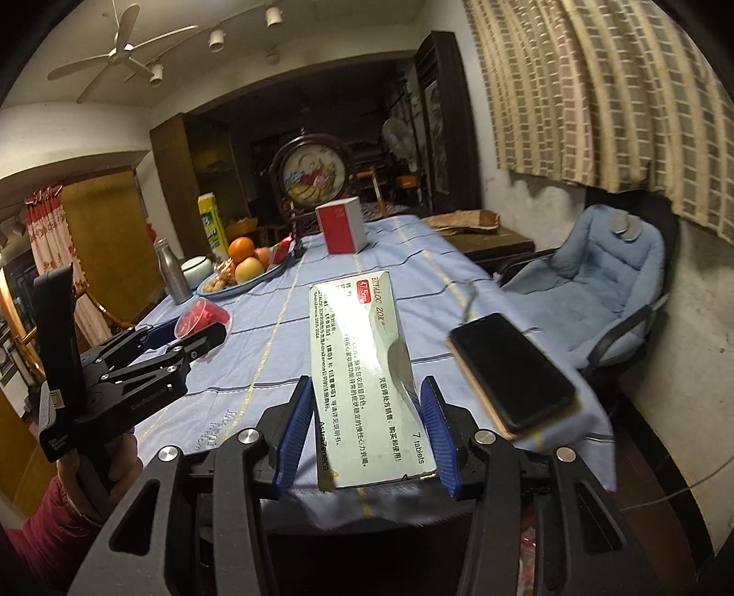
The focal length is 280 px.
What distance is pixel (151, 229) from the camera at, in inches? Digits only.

83.8

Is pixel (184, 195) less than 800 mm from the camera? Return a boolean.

False

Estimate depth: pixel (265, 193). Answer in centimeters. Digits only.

358.6

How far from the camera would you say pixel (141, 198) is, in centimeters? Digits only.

191.6

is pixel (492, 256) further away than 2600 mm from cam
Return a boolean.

False

